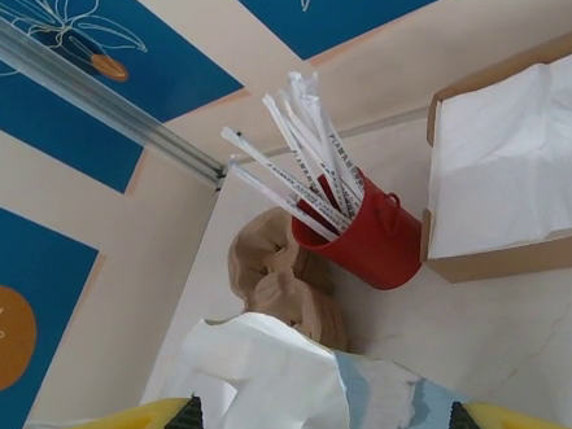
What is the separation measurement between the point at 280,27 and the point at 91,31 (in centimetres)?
29.9

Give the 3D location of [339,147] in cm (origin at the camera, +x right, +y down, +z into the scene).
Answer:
(5.2, -6.4, 49.0)

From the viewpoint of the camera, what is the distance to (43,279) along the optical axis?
81.6 centimetres

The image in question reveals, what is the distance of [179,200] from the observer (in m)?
0.99

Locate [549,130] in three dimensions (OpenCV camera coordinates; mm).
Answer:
(234, -75, 441)

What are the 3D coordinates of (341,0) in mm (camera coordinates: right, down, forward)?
(61, -229, 555)

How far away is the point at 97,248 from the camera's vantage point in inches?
34.63

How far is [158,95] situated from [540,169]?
617 mm

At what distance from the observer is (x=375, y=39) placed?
1.936 ft

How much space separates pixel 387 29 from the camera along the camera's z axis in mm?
570

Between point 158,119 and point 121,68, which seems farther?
point 158,119

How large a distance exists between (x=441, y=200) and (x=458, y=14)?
19.4 centimetres

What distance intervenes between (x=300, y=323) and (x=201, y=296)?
0.32 meters

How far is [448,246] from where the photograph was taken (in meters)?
0.46

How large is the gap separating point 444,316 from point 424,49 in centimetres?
30.3

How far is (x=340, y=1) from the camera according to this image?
1.829 feet

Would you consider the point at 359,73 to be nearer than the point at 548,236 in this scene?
No

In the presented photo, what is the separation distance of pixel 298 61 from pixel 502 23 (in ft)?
0.84

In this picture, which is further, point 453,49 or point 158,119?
point 158,119

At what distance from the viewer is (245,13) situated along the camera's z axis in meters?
0.62

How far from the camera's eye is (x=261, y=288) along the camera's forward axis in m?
0.56

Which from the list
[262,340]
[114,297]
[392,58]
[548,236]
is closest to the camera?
[262,340]

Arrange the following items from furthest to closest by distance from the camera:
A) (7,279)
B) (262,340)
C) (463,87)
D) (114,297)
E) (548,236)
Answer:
1. (114,297)
2. (7,279)
3. (463,87)
4. (548,236)
5. (262,340)
